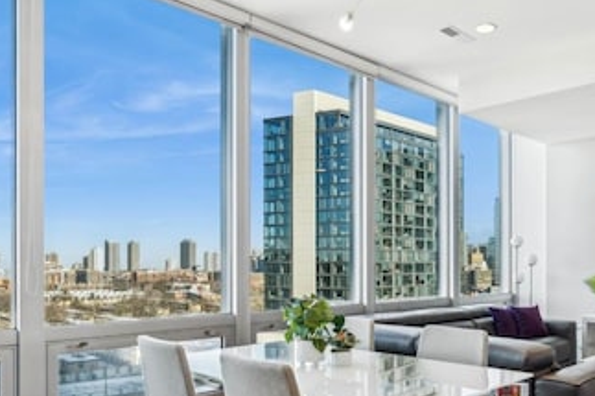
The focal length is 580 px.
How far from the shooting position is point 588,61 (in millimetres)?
4618

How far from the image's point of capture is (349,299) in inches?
211

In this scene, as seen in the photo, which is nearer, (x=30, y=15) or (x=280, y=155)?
(x=30, y=15)

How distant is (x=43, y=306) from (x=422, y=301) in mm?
3739

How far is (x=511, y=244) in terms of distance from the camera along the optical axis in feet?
22.8

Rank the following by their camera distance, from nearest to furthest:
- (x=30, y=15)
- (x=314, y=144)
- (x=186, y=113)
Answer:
1. (x=30, y=15)
2. (x=186, y=113)
3. (x=314, y=144)

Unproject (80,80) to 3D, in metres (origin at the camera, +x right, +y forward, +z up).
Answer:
(-1.31, 3.91, 0.70)

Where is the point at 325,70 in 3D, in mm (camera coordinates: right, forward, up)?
(273, 5326, 1105)

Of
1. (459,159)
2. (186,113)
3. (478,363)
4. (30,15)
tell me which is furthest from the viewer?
(459,159)

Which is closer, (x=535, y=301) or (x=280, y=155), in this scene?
(x=280, y=155)

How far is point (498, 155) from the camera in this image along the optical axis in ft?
24.0

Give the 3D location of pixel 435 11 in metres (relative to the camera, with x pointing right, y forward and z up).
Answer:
(1.05, 4.42, 1.37)

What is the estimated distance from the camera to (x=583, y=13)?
4202mm

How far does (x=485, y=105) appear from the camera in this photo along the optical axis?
5.35 meters

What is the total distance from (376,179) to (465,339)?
286 centimetres

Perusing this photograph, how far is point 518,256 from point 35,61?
562 centimetres

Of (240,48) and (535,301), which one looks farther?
(535,301)

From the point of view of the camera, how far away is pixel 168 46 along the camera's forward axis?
4.34 meters

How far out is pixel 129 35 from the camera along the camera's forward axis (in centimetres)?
418

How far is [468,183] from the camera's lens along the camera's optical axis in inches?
265

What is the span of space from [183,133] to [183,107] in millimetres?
183

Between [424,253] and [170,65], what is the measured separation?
3.27 meters

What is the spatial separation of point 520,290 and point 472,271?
0.82 metres
